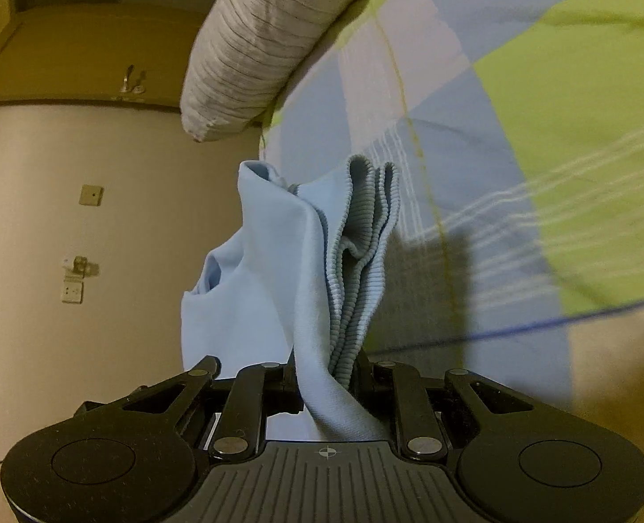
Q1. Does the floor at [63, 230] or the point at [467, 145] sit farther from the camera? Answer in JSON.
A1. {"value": "floor at [63, 230]"}

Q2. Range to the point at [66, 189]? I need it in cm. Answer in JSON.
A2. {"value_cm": 104.8}

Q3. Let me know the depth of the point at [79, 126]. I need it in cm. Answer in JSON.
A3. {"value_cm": 112.1}

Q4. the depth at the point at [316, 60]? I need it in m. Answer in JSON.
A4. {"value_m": 0.399}

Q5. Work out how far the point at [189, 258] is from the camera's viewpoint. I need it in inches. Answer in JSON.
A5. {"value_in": 48.8}

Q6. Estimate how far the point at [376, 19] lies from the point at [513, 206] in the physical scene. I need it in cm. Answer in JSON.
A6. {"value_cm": 27.1}

